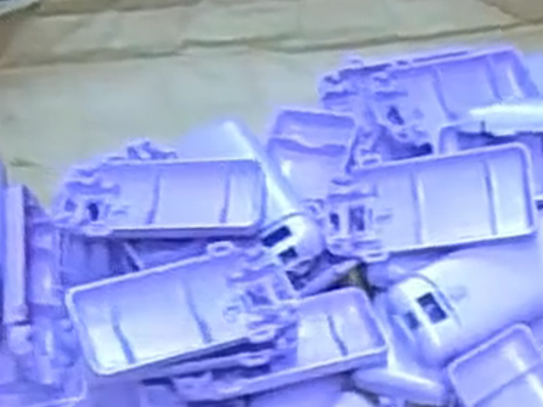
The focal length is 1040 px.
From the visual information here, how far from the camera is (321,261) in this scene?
484 mm

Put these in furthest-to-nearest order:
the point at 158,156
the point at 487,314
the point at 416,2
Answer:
the point at 416,2 → the point at 158,156 → the point at 487,314

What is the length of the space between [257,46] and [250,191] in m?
0.187

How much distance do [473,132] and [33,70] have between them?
273 mm

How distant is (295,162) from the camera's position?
1.768ft

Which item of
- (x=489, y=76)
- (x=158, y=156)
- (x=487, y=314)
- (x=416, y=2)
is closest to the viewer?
(x=487, y=314)

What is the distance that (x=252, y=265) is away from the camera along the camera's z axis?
0.463 m

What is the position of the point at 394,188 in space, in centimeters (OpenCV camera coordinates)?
(5.8, -0.7, 48.9)

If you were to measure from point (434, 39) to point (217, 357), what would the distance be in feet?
0.983

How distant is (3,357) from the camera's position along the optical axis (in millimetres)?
473

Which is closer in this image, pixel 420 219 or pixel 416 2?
pixel 420 219

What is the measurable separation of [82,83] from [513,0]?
26.4cm

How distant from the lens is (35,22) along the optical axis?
61.4cm

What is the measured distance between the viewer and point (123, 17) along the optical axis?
630mm

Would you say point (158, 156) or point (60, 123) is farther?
point (60, 123)

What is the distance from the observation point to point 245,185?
479 millimetres

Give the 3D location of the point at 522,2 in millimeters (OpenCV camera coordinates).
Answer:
(152, -121, 638)

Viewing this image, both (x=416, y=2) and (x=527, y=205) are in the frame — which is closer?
(x=527, y=205)

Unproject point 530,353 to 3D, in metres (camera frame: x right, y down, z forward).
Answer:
(0.110, 0.064, 0.437)

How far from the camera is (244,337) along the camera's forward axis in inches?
17.11

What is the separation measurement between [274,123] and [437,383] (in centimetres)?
16.7

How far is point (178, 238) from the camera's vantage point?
469 mm

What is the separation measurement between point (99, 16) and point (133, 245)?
0.200 metres
